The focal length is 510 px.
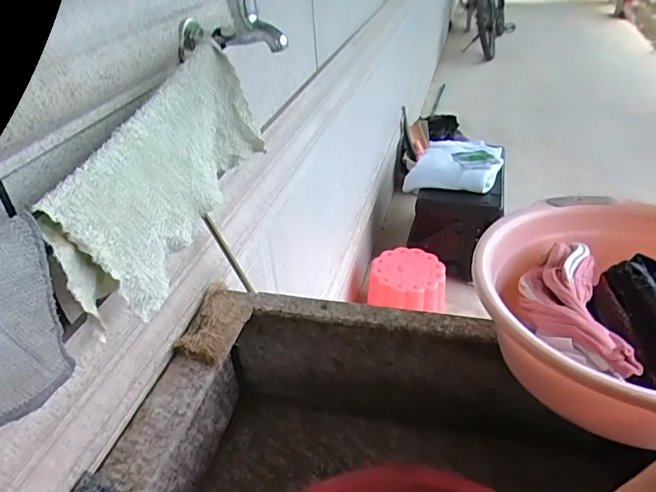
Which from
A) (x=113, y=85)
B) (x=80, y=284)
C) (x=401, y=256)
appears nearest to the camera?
(x=80, y=284)

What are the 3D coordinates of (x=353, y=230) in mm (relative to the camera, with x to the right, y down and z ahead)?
(78, -47, 1565)

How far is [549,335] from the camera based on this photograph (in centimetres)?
50.0

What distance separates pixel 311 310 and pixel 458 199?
108.3 centimetres

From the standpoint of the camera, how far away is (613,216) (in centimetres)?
62.8

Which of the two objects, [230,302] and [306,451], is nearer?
[230,302]

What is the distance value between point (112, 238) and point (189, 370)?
253 millimetres

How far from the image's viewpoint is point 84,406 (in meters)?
0.474

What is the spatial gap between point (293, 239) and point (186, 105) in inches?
22.52

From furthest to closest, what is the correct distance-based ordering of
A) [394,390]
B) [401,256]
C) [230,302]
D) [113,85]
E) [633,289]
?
[401,256], [394,390], [230,302], [633,289], [113,85]

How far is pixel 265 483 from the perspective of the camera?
709 millimetres

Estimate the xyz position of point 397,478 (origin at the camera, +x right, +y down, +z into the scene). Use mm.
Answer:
(78, 261, 567)

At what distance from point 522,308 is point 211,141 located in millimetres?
390

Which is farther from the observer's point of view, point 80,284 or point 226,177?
point 226,177

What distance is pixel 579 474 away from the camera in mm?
687

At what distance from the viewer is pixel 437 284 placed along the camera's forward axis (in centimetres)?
153.6

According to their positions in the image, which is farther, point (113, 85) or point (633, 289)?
point (633, 289)

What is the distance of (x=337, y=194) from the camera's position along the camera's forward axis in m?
1.440

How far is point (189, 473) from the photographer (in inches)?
26.10

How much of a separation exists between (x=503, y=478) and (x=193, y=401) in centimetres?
45.6

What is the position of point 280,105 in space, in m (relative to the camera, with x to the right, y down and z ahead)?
(-0.083, -0.245, 0.882)

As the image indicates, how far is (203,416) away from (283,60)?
59.1 centimetres

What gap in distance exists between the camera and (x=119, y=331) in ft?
1.644
